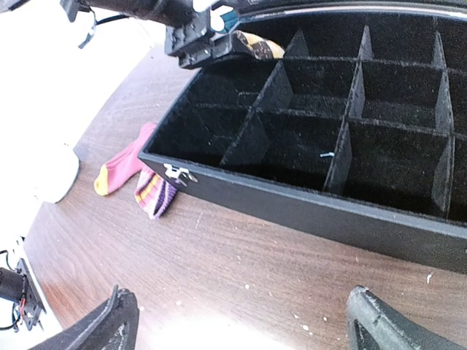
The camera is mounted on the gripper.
From the wrist camera view, how far is the sock at [125, 164] from the fingertips?

approx. 334 mm

Which way should you move, and how far in each direction, so you point directly at the metal latch?

53 mm left and 3 mm up

Robot, how far forward along the gripper's axis is the metal latch from your fingertips?

approx. 129 mm

